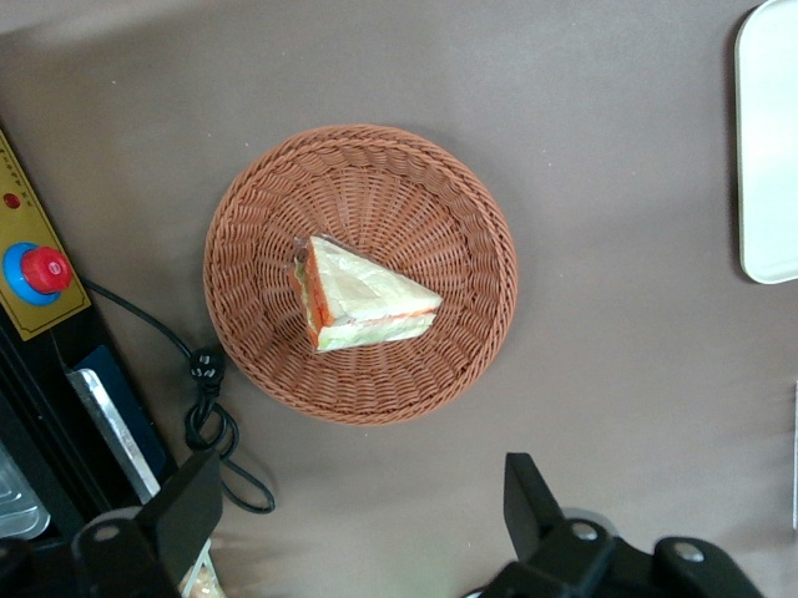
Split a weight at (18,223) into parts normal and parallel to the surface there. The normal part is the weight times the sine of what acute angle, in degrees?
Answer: ~6°
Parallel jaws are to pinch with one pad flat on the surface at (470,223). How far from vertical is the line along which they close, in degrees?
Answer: ~59°
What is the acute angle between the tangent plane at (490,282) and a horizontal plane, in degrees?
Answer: ~54°
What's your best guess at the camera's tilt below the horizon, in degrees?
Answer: ~71°
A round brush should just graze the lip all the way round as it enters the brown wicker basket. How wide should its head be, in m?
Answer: ~0.28 metres
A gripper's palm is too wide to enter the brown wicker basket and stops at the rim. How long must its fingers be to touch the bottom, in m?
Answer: ~0.04 metres
